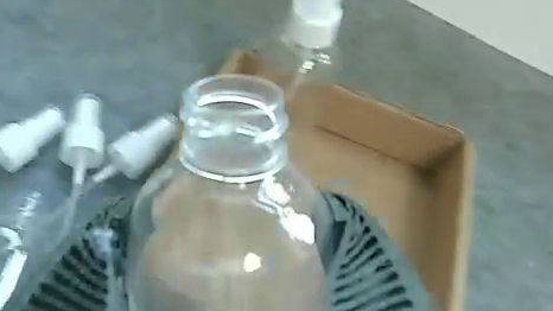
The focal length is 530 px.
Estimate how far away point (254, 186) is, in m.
0.102
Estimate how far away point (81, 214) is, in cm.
29.1
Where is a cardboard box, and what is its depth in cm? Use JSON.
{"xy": [404, 164], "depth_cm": 34.7}
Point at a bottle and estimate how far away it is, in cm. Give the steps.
Pixel: (227, 279)
Endpoints: (129, 230), (326, 230)
Span in pixels = 326 - 129 = 197 px
True span ~ 3.9 cm
Distance = focal length * true span / span in pixels = 530 * 3.9 / 197 = 10.5 cm
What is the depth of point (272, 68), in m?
0.279
